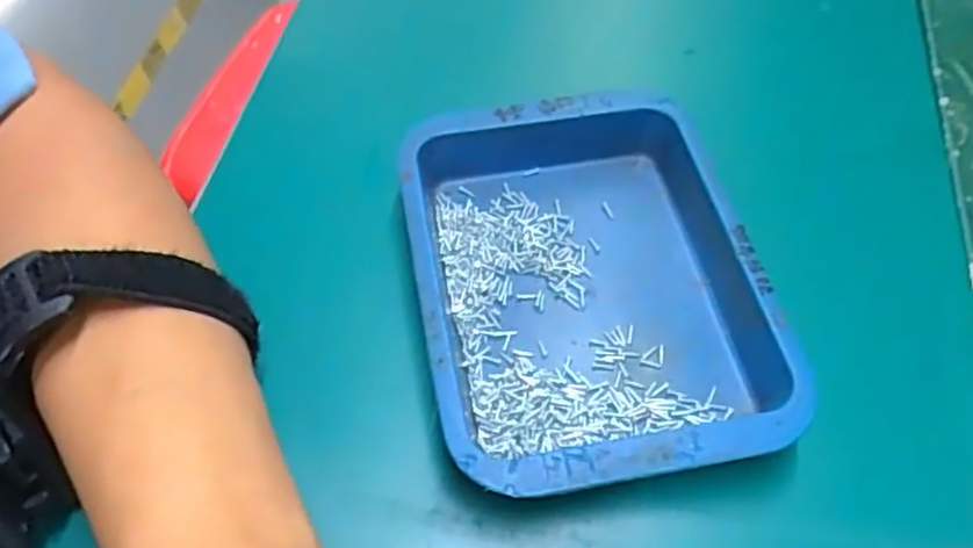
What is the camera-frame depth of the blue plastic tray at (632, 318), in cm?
28.6
